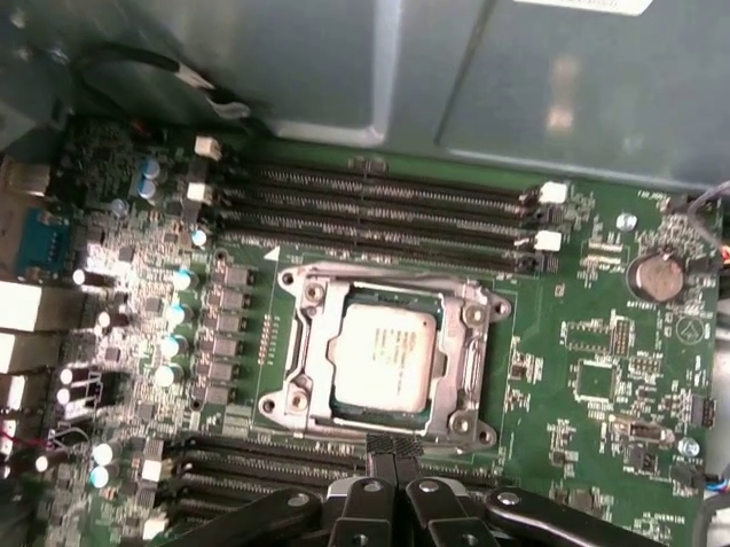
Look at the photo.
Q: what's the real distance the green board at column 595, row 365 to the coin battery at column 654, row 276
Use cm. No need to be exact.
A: I get 5 cm.
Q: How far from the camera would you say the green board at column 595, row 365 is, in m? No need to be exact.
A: I'd say 0.20 m.
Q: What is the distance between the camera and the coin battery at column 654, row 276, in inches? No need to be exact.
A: Roughly 8 in.
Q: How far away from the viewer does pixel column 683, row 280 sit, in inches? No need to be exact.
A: Its depth is about 8 in.
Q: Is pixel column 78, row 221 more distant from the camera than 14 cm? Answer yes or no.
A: Yes
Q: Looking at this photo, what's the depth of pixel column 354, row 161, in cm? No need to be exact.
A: Estimated at 21 cm.
